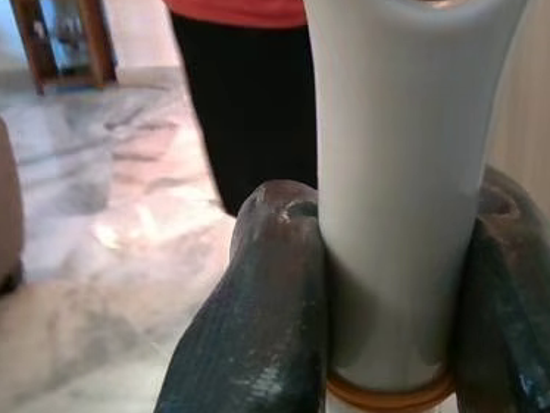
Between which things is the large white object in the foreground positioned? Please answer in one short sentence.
The white object is between the two dark gripper fingers.
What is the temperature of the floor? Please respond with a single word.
Unknown
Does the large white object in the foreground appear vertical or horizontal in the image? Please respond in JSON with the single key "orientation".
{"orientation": "vertical"}
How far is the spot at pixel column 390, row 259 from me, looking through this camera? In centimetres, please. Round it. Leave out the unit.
7
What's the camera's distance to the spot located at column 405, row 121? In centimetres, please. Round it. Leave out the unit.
6
